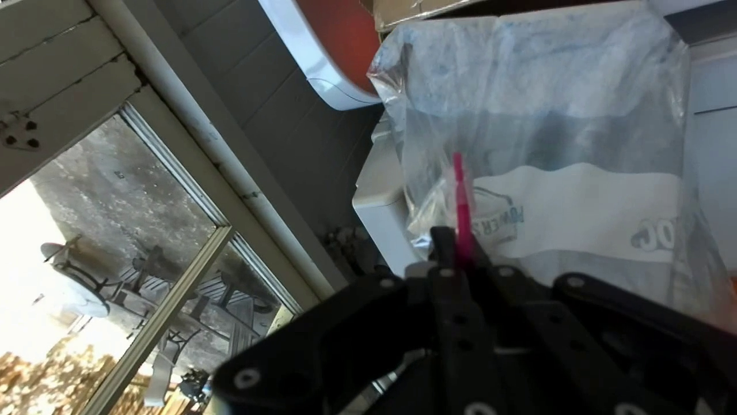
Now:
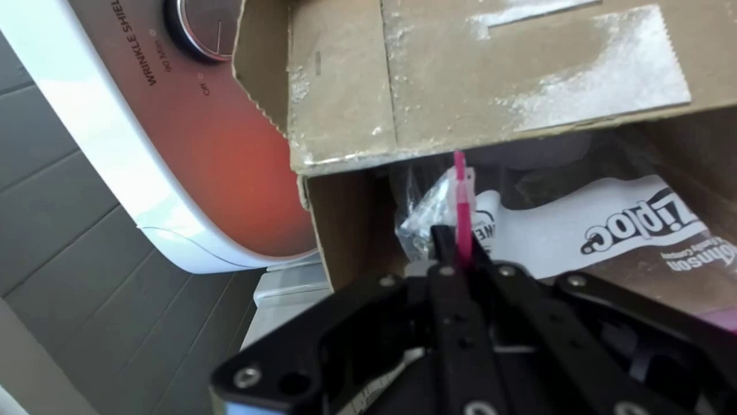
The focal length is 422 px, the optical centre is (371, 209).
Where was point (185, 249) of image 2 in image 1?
[334, 93]
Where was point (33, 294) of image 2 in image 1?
[252, 135]
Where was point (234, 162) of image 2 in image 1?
[353, 40]
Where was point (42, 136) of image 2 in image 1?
[242, 40]
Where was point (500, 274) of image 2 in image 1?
on the gripper
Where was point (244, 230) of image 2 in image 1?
[361, 80]
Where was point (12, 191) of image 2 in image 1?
[234, 74]
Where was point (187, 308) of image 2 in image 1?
[332, 156]
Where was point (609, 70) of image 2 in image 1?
out of view
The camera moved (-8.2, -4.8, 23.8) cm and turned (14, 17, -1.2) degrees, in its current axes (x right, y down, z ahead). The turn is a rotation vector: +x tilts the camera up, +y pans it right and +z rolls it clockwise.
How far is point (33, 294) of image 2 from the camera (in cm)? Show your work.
In image 1: (252, 135)
Lens distortion: small
Corrected for the turn = (252, 135) rotated by (-14, -17, 1.2) degrees = (103, 232)
Shift in x = 103 − 33 = 70 px
Pixels from centre = 103 − 371 = -268 px
Depth = (focal length × move right − pixels from centre × move ahead) ÷ shift = (422 × (-8.2) − (-268) × 23.8) ÷ 70 = (-3460.4 − (-6378.4)) ÷ 70 = 2918 ÷ 70 = 41.7 cm
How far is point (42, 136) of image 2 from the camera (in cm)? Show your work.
In image 1: (242, 40)
Lens distortion: small
Corrected for the turn = (242, 40) rotated by (-14, -17, 1.2) degrees = (105, 132)
Shift in x = 105 − 42 = 63 px
Pixels from centre = 105 − 371 = -266 px
Depth = (focal length × move right − pixels from centre × move ahead) ÷ shift = (422 × (-8.2) − (-266) × 23.8) ÷ 63 = (-3460.4 − (-6330.8)) ÷ 63 = 2870.4 ÷ 63 = 45.6 cm
